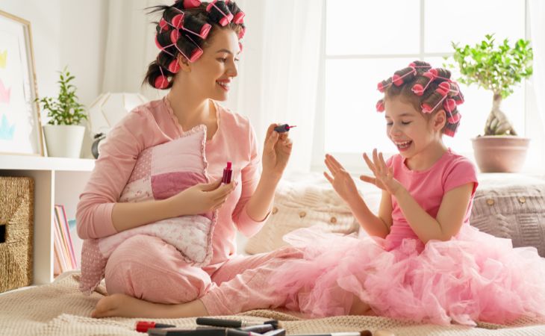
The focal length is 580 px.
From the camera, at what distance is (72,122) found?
7.70 feet

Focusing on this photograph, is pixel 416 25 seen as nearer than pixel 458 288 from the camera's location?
No

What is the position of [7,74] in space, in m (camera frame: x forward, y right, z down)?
(2.16, -0.99, -0.35)

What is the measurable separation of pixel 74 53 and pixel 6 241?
3.73 feet

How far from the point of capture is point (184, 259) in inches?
53.4

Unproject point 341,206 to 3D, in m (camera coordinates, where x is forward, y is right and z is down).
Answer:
(2.12, 0.25, 0.14)

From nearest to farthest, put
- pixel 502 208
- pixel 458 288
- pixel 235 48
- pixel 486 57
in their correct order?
1. pixel 458 288
2. pixel 235 48
3. pixel 502 208
4. pixel 486 57

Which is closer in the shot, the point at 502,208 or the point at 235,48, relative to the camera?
the point at 235,48

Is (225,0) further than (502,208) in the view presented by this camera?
No

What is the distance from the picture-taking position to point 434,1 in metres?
2.74

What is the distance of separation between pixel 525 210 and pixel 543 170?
2.49 ft

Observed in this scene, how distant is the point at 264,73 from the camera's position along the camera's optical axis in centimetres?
267

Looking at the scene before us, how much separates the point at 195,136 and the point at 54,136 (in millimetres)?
1068

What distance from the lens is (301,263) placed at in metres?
1.39

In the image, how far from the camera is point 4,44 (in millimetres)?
2154

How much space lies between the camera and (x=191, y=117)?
1602mm

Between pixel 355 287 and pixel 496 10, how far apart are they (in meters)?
1.93

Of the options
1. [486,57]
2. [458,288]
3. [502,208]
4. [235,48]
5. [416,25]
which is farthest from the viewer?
[416,25]

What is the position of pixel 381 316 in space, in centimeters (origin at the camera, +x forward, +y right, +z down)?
(125, 24, 32)

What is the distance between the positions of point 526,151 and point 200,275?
1600 millimetres

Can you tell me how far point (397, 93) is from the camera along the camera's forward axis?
5.06 ft

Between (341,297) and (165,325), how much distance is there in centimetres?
42

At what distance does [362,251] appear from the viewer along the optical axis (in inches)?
55.1
